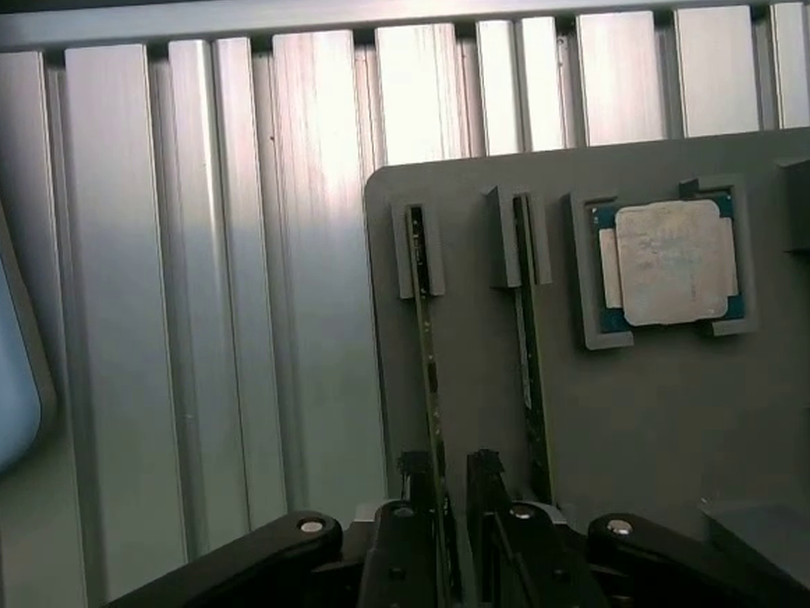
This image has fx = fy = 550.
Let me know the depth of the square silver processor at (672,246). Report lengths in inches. 7.7 in from the camera.
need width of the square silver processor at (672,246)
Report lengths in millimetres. The square silver processor at (672,246): about 41 mm.
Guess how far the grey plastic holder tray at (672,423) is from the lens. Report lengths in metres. Around 0.208 m.
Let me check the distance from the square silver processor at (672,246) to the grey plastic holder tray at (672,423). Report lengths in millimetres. Around 68 mm, point to point.
